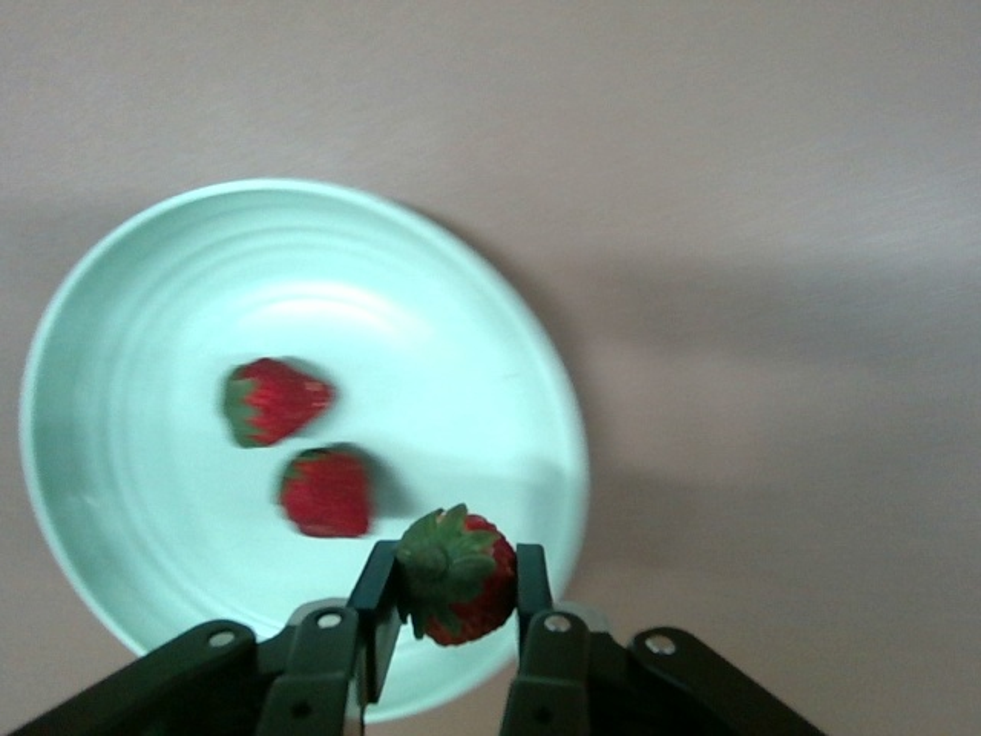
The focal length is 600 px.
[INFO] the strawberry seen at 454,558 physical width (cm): 2.7
